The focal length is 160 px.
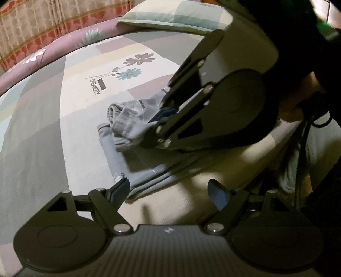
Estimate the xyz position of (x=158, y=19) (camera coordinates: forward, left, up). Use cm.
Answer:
(66.9, 6.4, 68.3)

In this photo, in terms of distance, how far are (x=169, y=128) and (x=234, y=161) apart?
143 mm

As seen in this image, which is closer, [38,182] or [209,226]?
[209,226]

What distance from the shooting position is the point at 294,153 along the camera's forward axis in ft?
1.348

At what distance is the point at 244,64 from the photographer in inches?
3.08

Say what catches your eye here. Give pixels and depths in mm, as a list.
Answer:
- pillow [171,17]: 644 mm

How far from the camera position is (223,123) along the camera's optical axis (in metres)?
0.083

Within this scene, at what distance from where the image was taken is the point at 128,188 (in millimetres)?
137

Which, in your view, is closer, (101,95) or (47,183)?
(47,183)

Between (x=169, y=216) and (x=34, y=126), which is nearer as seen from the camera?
(x=169, y=216)

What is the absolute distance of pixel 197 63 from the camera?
136 mm

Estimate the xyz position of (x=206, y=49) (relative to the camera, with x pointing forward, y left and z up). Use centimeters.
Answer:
(12.8, -3.4, 8.9)

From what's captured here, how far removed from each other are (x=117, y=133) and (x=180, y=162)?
0.092 m

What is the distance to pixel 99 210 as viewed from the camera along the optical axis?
72 millimetres

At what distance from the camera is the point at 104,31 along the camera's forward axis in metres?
0.716

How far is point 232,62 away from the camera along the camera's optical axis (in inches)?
3.51

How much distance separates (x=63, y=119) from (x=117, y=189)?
0.935 ft

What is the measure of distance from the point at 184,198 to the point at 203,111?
13.2cm
